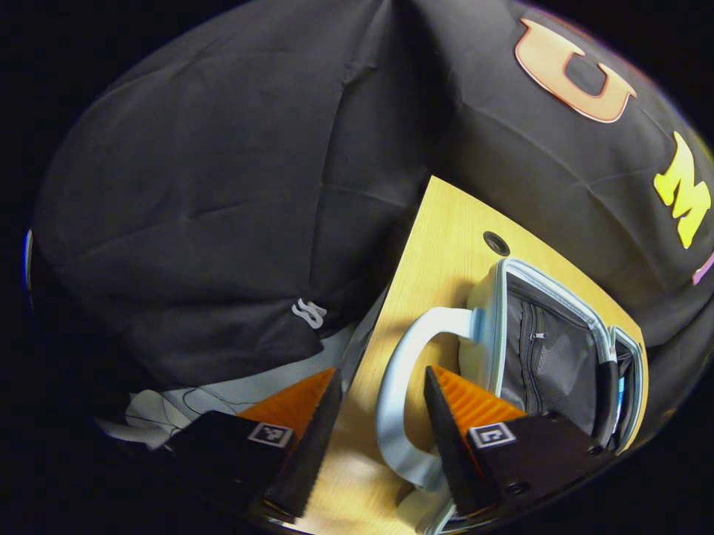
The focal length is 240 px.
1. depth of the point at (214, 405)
around 49.8 cm
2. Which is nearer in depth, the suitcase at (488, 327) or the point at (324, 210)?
the suitcase at (488, 327)
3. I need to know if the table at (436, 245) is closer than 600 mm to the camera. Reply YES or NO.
YES
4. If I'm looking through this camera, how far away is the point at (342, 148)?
around 40.9 cm
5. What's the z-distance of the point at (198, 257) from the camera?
around 40.6 cm
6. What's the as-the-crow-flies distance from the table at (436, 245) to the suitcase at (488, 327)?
around 14.5 cm
